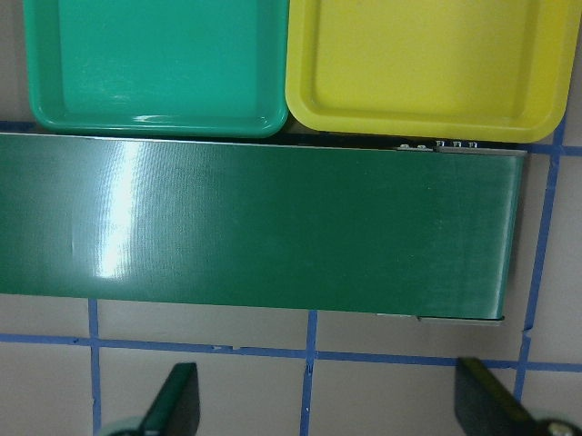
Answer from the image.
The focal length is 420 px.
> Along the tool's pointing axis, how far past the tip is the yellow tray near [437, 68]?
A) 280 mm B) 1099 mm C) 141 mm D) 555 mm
A
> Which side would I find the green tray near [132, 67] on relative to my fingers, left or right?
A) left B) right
A
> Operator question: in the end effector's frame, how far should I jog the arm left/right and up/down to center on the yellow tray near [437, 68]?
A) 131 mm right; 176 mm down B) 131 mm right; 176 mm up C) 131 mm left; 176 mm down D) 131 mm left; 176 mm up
B
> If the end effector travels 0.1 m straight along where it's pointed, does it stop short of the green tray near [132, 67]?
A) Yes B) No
A
